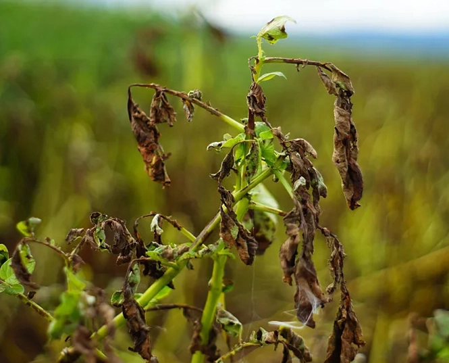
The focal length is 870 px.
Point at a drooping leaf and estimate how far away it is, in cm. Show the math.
Position in the image: (347, 150)
Opposite edges: (340, 89), (354, 208)
Size in pixels = sqrt((354 - 340)^2 + (208 - 89)^2) = 120 px
Real size ≈ 7.7 cm
Distance = focal length * real size / size in pixels = 870 * 7.7 / 120 = 55.8 cm
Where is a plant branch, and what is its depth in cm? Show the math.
Position in the image: (192, 101)
Opposite edges: (134, 83), (244, 126)
Size in pixels = sqrt((244 - 134)^2 + (126 - 83)^2) = 118 px
Real size ≈ 7.7 cm
Distance = focal length * real size / size in pixels = 870 * 7.7 / 118 = 56.8 cm
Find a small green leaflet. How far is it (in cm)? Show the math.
Position in the image: (275, 29)
Opposite edges: (257, 37), (290, 17)
Size in pixels = sqrt((290 - 257)^2 + (37 - 17)^2) = 39 px
Real size ≈ 2.4 cm
Distance = focal length * real size / size in pixels = 870 * 2.4 / 39 = 53.5 cm
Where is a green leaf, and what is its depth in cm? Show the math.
Position in the image: (66, 315)
Opposite edges: (55, 338), (77, 291)
Size in pixels = sqrt((77 - 55)^2 + (338 - 291)^2) = 52 px
Real size ≈ 2.8 cm
Distance = focal length * real size / size in pixels = 870 * 2.8 / 52 = 46.8 cm
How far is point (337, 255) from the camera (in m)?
0.547
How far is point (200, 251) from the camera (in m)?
0.547
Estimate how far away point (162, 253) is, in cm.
55.6
